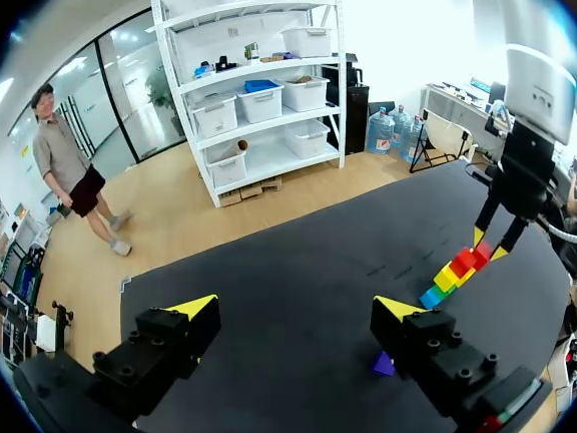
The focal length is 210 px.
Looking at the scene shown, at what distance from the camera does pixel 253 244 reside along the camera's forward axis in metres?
0.423

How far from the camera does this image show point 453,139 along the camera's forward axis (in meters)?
1.175

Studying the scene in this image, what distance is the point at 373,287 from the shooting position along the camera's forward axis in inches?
13.04

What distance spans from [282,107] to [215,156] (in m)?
0.632

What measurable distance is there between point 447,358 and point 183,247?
1581 mm

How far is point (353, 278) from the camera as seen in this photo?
0.350m

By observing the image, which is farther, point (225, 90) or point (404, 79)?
point (404, 79)

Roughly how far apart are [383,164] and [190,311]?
2.029 m

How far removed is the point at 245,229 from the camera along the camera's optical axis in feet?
4.742

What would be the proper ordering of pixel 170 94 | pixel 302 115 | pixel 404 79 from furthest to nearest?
pixel 170 94 > pixel 404 79 > pixel 302 115

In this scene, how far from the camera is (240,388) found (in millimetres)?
235

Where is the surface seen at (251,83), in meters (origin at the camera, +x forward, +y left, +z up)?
(1.299, 0.271, 0.965)

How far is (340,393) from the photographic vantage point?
217mm

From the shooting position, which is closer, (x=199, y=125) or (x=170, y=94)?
(x=199, y=125)

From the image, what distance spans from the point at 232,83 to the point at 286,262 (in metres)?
1.568

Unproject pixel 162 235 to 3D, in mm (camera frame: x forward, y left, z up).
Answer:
(1491, 1021, -144)

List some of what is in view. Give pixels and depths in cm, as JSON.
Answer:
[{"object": "purple cube", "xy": [384, 364], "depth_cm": 21.6}]

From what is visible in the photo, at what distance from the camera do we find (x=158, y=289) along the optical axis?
362 mm
